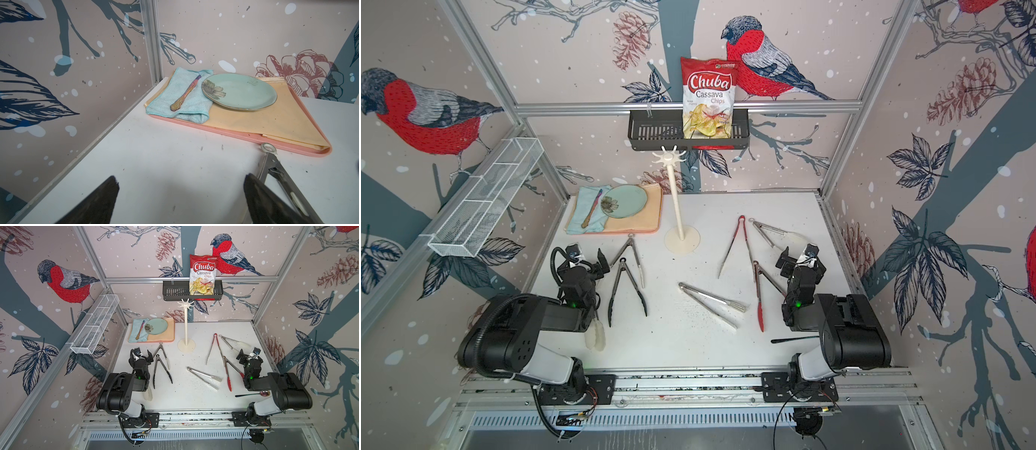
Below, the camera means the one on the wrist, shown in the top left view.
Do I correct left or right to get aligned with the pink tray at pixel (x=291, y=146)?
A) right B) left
A)
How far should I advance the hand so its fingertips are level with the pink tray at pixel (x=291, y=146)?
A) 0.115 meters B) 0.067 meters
A)
